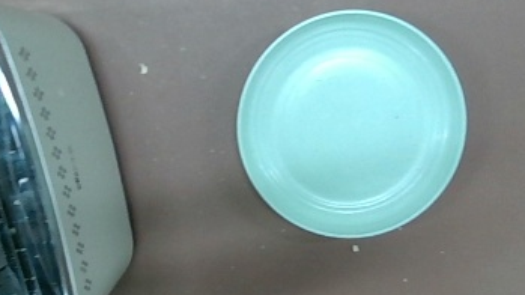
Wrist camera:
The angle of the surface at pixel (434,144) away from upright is 70°.
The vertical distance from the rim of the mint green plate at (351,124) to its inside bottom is 1.6cm.
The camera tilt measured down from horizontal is 82°.
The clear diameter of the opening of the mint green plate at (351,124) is 18.7cm.
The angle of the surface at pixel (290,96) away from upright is 83°.
